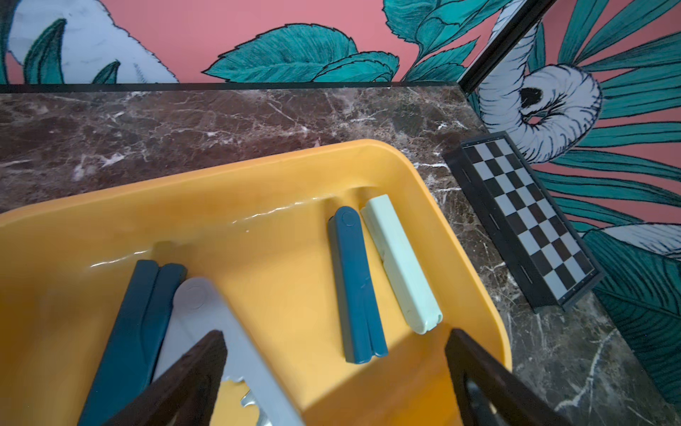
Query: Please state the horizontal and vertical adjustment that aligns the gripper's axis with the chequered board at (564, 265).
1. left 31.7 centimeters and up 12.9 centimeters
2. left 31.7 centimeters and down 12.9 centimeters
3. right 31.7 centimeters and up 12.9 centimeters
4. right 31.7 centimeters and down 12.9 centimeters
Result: 4
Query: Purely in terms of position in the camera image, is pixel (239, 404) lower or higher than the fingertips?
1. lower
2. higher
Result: 1
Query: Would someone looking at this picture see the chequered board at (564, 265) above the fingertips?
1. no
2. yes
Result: 2
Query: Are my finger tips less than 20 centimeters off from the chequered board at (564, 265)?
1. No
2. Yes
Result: 1
